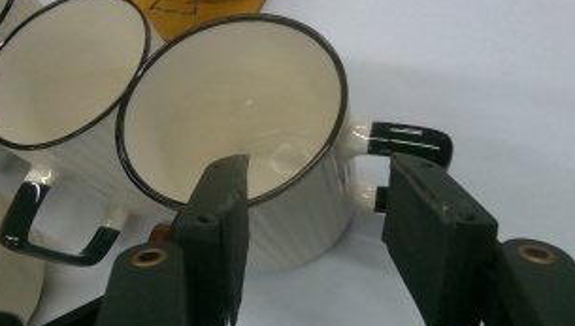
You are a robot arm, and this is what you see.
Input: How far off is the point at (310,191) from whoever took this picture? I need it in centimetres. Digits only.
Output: 14.2
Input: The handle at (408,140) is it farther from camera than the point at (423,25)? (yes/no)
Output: no
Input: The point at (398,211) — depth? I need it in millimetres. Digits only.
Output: 93
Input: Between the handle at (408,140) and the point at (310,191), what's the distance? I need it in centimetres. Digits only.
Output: 3.9
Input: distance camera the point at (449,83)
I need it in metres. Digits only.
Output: 0.245
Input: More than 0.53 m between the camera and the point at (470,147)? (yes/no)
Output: no
